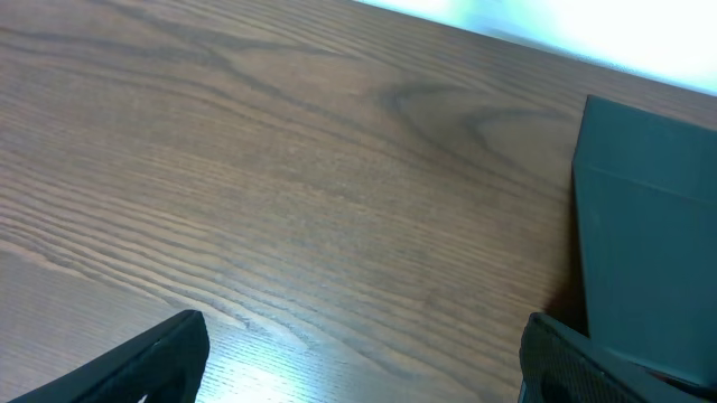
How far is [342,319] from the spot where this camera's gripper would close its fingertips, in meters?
0.25

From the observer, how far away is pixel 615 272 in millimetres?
293

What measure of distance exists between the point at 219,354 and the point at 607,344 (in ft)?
1.04

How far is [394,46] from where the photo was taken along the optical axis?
0.39 meters

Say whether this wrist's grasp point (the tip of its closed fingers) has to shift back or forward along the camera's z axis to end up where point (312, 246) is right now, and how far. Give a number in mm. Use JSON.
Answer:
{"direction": "forward", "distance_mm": 253}

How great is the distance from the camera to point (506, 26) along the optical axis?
0.39 m

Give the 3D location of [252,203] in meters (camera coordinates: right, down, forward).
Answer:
(-0.106, 0.001, 0.355)

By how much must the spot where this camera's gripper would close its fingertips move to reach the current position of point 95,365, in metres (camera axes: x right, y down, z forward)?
(-0.046, -0.005, -0.031)

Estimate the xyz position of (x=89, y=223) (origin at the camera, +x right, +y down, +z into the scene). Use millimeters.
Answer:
(-265, 21, 351)

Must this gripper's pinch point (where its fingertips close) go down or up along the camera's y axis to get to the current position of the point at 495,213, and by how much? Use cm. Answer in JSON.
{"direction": "up", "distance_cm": 2.3}

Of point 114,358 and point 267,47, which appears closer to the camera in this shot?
point 114,358

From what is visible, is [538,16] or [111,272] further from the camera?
[538,16]

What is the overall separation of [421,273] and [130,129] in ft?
1.07

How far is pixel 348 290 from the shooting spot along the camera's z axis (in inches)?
13.45

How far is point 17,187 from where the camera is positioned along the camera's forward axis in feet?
1.17

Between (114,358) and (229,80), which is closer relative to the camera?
(114,358)

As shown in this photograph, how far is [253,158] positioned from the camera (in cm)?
36.3

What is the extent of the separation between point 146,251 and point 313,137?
0.640 ft

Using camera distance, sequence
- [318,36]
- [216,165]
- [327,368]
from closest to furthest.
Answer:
[327,368]
[216,165]
[318,36]

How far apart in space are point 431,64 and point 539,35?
12.2 cm

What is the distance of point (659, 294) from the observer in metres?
0.29

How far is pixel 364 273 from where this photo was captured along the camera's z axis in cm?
34.4

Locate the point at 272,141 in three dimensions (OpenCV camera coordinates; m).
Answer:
(-0.089, -0.061, 0.366)

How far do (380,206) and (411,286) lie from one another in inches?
3.19

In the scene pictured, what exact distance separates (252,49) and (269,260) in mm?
222

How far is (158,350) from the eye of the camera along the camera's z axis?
7.4 centimetres

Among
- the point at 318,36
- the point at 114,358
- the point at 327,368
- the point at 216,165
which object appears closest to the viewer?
the point at 114,358
